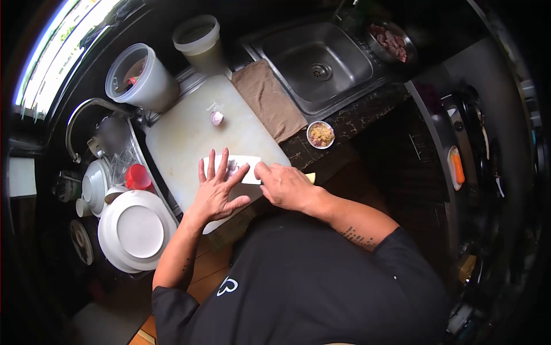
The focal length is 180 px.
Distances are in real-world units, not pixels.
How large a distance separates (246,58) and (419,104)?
722 millimetres

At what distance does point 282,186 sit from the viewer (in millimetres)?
334

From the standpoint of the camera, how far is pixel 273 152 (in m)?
0.47

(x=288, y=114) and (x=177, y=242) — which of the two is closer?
(x=177, y=242)

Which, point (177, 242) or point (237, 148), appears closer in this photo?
point (177, 242)

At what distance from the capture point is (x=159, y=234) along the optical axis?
401 mm

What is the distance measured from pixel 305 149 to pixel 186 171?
0.36m

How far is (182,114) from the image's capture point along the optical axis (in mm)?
480

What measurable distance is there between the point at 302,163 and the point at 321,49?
59.6 centimetres

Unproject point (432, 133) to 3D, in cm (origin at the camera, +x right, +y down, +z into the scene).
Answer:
(67.5, -18.0, 52.4)

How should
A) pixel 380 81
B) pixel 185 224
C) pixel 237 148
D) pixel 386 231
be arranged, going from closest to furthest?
pixel 386 231 → pixel 185 224 → pixel 237 148 → pixel 380 81

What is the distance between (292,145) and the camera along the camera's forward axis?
51.8 cm

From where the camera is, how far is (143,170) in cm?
45.9

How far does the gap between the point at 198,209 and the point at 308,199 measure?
0.23 metres

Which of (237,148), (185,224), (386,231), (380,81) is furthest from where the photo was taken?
(380,81)

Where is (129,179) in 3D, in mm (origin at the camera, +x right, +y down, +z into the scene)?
(-438, 15, 389)

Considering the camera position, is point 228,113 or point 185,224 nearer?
point 185,224

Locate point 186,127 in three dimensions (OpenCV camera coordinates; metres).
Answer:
(-0.279, -0.146, 0.476)

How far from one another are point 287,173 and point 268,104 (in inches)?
10.58

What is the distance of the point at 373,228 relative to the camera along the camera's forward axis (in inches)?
11.65

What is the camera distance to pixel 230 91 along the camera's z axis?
1.577 ft

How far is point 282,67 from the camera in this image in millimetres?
655

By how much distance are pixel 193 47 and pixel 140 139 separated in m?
0.34
